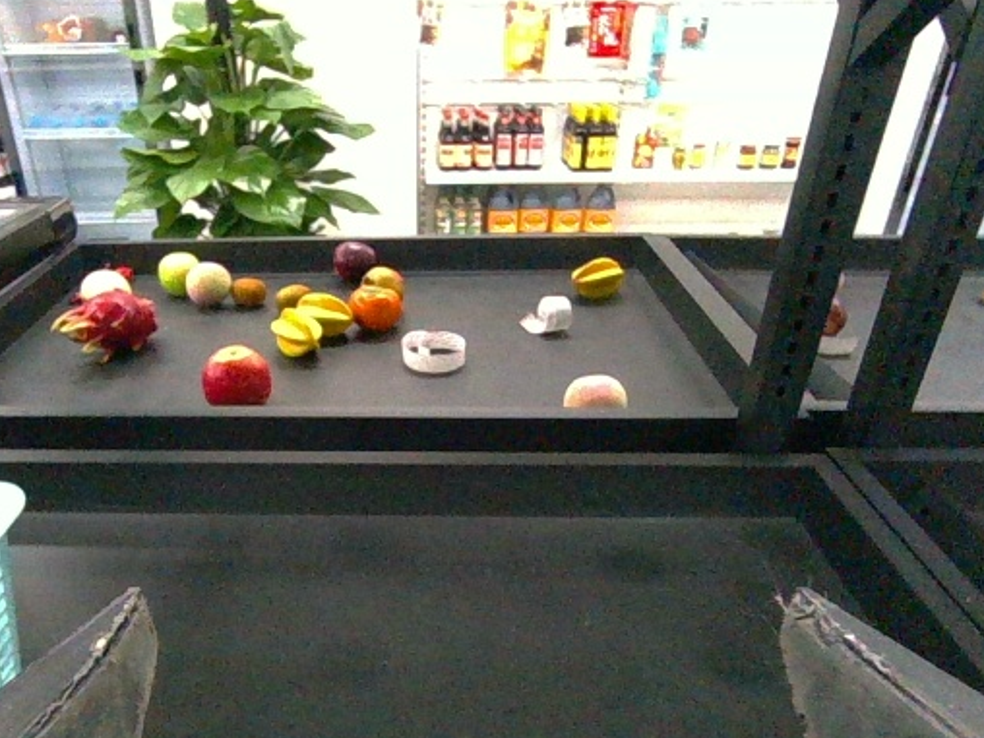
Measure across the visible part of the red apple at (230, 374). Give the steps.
Physical size ≈ 9.0 cm
Endpoints: (202, 374), (270, 374)
Size in pixels = 270 − 202 = 68 px
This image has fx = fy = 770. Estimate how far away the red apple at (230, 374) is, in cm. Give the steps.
Depth = focal length × physical size ÷ size in pixels = 770 × 9.0 ÷ 68 = 101.9 cm
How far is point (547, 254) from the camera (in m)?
1.493
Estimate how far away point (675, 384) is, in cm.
108.8
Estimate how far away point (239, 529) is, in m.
0.832
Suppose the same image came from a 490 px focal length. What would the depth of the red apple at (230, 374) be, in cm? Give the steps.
Depth = focal length × physical size ÷ size in pixels = 490 × 9.0 ÷ 68 = 64.9 cm
